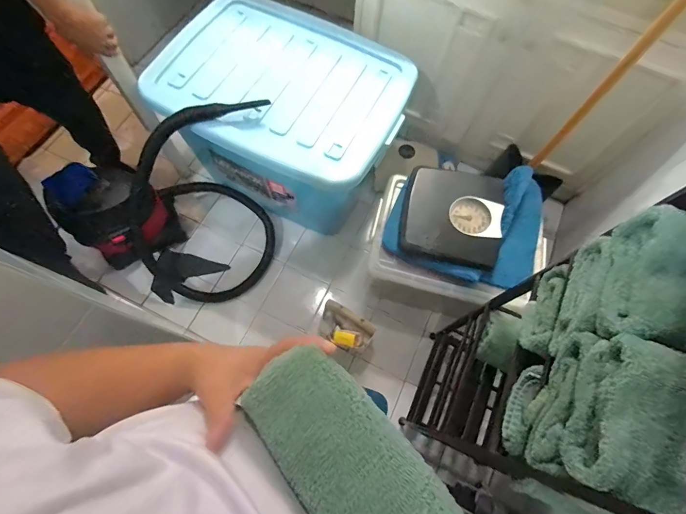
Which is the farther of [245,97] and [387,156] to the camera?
[387,156]

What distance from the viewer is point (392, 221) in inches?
42.85

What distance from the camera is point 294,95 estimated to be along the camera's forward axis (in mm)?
1043

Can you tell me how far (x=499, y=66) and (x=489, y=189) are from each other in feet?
1.327

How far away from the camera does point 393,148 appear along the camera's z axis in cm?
152.3

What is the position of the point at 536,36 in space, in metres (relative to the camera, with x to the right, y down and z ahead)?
(0.556, -0.636, 0.991)

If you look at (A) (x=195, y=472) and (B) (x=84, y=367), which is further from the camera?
(B) (x=84, y=367)

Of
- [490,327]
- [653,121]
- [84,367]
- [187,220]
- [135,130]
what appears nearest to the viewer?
[84,367]

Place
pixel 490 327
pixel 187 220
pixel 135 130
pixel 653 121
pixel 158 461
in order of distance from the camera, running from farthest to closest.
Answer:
pixel 135 130 > pixel 187 220 > pixel 653 121 > pixel 490 327 > pixel 158 461

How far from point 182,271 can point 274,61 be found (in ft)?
2.718

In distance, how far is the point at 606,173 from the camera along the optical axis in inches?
49.52

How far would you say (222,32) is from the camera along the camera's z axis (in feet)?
3.608

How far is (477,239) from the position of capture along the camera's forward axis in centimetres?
104.2

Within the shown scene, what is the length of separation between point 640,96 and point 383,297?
103.8cm

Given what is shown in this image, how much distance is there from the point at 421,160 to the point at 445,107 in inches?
9.71

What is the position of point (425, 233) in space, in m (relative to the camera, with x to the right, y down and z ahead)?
(0.253, -0.072, 1.048)

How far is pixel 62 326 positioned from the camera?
0.446m

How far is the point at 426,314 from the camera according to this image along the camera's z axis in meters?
1.307

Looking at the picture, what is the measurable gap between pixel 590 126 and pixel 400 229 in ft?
2.606

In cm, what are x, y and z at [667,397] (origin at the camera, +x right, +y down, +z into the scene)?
(28.5, 12.4, 30.0)

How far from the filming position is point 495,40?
105.1 centimetres

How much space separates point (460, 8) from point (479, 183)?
52.3 centimetres
